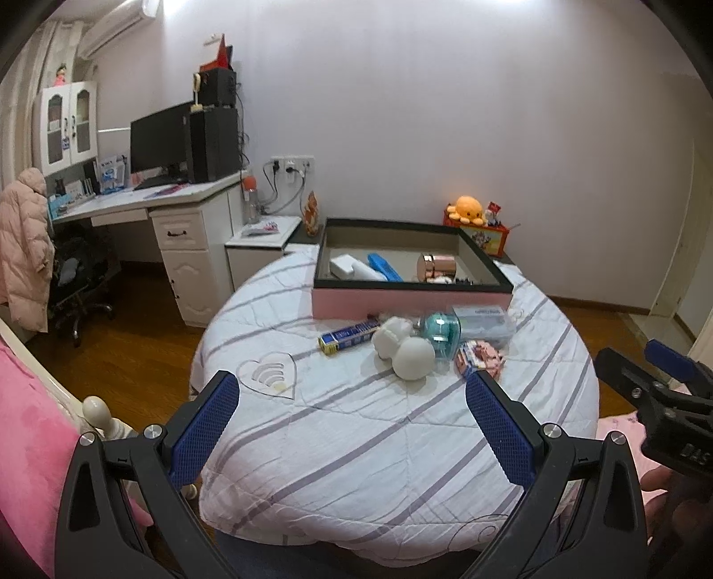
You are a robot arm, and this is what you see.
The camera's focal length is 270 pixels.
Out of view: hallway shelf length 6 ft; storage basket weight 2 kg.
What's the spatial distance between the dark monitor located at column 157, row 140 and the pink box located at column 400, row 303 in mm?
I'd say 1646 millimetres.
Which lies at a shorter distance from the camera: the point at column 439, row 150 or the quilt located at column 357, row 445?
The nearer one is the quilt located at column 357, row 445.
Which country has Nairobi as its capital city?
Kenya
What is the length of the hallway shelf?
The hallway shelf is 6 ft long.
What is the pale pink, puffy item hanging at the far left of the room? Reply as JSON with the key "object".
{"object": "jacket"}
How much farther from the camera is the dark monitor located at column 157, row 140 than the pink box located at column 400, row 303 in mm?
It's 757 millimetres farther away.
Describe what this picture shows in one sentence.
A gripper reaches toward a striped white cloth holding an open box and several small items, in a room with a desk and computer.
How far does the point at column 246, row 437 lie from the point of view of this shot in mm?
The camera is 210 millimetres from the point at column 246, row 437.
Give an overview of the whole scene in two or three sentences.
The view is of a room with pale walls and a brown floor, seen past the two jaws of a gripper. In the middle, a white cloth with grey stripes holds an open box with a dark rim and a scatter of small objects. A white desk with a computer stands to the left, near a chair with a pale pink puffy jacket by it.
